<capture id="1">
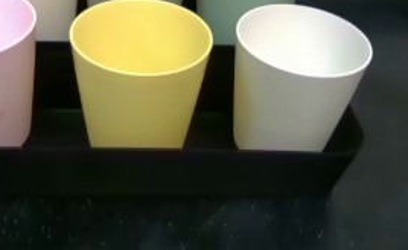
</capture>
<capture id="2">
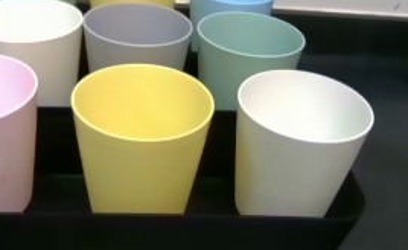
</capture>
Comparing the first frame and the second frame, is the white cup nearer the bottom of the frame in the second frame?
yes
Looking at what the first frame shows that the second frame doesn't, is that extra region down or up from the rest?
down
